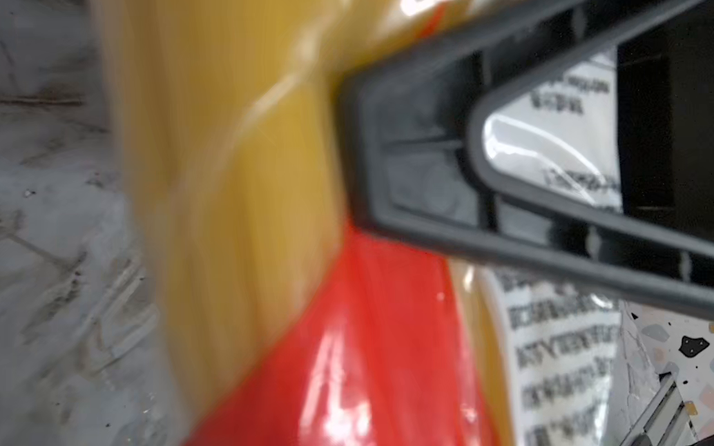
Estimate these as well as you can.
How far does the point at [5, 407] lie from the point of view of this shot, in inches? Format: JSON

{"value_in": 7.9}

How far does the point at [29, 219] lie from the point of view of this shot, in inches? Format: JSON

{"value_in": 9.0}

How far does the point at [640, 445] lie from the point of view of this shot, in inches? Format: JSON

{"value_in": 19.7}

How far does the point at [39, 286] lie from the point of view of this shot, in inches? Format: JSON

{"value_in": 8.7}

